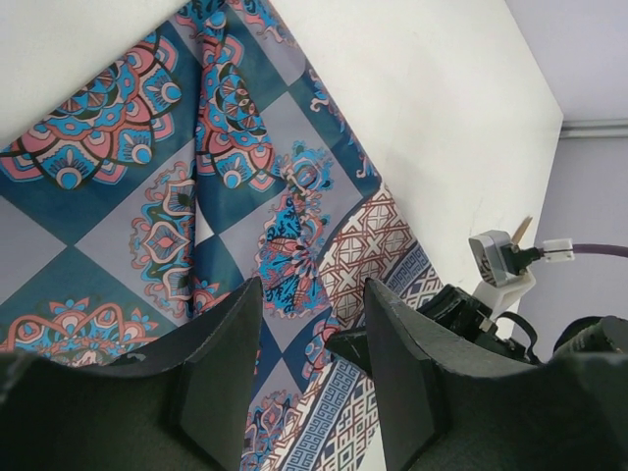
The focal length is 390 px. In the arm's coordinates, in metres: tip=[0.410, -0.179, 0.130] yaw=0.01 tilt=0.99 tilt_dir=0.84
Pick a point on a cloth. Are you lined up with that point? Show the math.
Cloth: pixel (203, 167)
Going straight down, the gripper lands at: (175, 242)
Error right in the image ≈ 0.015 m
Error up in the image ≈ 0.044 m
Image right, in the arm's axes = (cos(yaw), sin(yaw)) = (cos(0.01), sin(0.01)) = (1.000, 0.010)
Image up, in the arm's axes = (-sin(yaw), cos(yaw)) = (-0.010, 1.000)
Move = error right * image right + error up * image up = 0.015 * (1.000, 0.010) + 0.044 * (-0.010, 1.000) = (0.015, 0.044) m
New position = tip + move = (0.410, -0.179) + (0.015, 0.044) = (0.425, -0.135) m
Distance to move = sqrt(0.015^2 + 0.044^2) = 0.046 m
Lined up (within 0.02 m)? 0.046 >= 0.02, so no
